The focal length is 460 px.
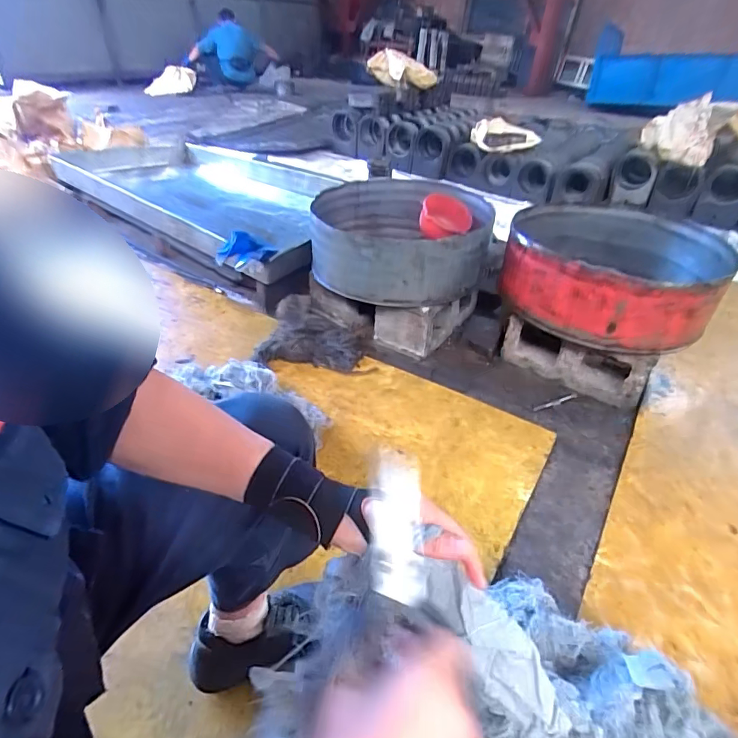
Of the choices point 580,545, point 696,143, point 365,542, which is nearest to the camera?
point 365,542

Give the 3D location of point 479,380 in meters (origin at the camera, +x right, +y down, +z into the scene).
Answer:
(0.306, 0.031, 1.266)

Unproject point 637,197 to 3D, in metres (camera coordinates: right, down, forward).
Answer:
(1.377, -0.883, 2.307)

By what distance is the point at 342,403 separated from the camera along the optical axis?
1237 mm

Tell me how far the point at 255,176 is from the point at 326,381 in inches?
59.28

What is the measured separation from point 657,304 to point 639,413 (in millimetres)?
318

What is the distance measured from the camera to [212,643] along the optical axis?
2.212 feet

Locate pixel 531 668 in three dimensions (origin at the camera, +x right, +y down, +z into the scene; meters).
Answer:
(0.154, 0.283, 0.437)

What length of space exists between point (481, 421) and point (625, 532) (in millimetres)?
378

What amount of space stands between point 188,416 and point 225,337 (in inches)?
43.87

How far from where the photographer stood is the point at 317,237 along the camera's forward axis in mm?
1366

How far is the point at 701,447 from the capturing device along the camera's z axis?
1.100 metres

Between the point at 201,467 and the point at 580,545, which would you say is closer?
the point at 201,467

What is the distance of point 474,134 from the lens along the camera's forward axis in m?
2.522

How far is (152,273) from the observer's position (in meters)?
1.731

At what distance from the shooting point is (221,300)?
5.272 feet

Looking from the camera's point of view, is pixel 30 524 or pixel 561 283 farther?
pixel 561 283

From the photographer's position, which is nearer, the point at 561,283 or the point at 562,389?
the point at 561,283

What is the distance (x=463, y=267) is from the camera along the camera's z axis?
1.250 metres

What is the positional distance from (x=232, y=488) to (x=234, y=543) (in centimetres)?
14.4

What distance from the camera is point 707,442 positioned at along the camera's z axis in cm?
111.2

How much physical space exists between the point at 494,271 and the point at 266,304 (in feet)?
2.801

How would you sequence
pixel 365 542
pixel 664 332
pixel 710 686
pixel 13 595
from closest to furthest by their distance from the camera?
pixel 13 595, pixel 365 542, pixel 710 686, pixel 664 332
